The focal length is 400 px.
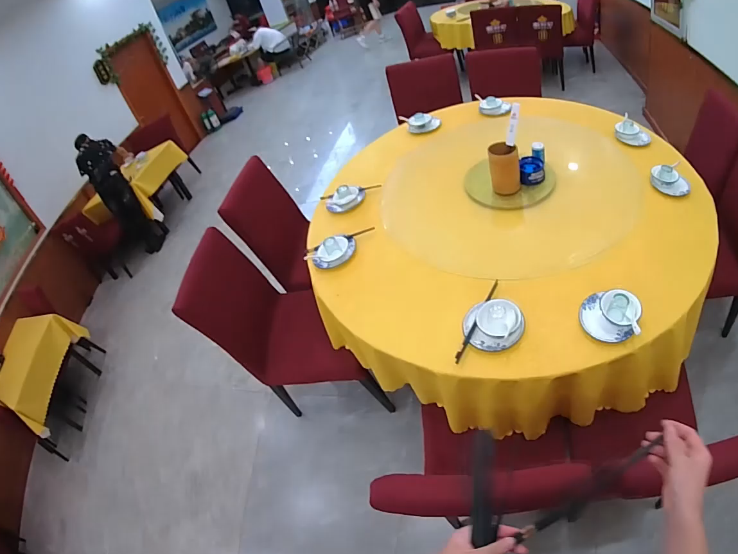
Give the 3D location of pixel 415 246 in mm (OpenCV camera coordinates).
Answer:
(150, -98, 1286)

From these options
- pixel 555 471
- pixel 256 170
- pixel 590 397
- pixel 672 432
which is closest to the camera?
pixel 672 432

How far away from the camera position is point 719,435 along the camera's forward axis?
105.5 centimetres

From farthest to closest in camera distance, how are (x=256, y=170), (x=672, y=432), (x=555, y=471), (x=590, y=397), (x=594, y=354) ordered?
(x=256, y=170)
(x=590, y=397)
(x=594, y=354)
(x=555, y=471)
(x=672, y=432)

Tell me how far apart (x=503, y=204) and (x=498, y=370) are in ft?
2.035

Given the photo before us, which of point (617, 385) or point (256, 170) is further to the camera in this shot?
point (256, 170)

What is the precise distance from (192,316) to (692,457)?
143.6 centimetres

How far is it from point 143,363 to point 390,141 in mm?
2465

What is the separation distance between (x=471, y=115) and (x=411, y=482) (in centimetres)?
167.6

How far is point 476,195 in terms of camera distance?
132.9cm

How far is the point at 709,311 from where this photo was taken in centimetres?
141.9

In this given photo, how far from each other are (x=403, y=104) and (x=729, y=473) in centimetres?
230.7

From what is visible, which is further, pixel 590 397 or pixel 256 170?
pixel 256 170

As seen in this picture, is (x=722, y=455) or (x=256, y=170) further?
(x=256, y=170)

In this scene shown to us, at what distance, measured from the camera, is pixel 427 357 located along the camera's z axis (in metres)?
0.992

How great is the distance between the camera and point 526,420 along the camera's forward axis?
99.2 cm

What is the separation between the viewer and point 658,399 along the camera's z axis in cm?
95.7

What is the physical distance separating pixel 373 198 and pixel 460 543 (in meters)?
1.314

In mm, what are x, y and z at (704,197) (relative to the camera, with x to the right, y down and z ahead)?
(1173, -330, 1018)

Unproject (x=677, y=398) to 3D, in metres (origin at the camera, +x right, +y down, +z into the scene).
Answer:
(0.963, 0.376, 0.922)

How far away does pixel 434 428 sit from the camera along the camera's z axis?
1.166 m

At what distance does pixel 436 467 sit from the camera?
1127mm

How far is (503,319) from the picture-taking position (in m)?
0.944
